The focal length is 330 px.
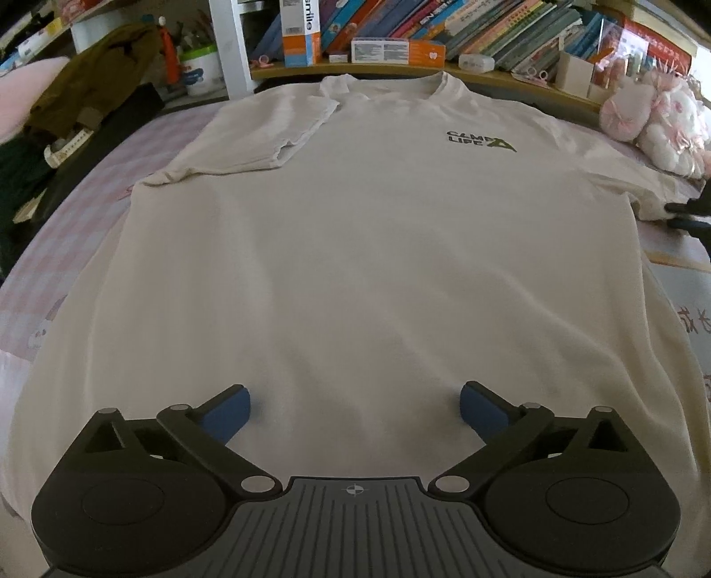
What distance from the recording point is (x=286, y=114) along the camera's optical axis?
1.117 feet

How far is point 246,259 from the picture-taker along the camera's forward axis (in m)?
0.207

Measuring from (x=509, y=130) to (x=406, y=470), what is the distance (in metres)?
0.384

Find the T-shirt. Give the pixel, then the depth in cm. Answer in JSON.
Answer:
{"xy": [356, 249], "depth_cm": 21.0}

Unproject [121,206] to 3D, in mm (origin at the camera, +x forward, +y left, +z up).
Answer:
(274, 246, 105)

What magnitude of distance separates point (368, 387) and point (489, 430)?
63 millimetres

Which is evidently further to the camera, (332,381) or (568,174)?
(568,174)

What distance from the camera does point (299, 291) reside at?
19.1cm

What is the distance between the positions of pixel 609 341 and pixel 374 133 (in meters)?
0.287

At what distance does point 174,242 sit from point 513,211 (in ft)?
0.859

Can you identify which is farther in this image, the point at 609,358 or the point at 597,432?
the point at 609,358

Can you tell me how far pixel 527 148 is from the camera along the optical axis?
0.302 meters

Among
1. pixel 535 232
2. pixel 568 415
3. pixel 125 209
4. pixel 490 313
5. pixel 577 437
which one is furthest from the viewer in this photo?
pixel 125 209

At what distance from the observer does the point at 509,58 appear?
0.396 m

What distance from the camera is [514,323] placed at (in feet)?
0.559

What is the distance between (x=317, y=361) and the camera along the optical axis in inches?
6.45

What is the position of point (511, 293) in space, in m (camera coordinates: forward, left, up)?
(0.182, -0.092, 0.008)

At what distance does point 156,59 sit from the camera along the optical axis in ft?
1.225
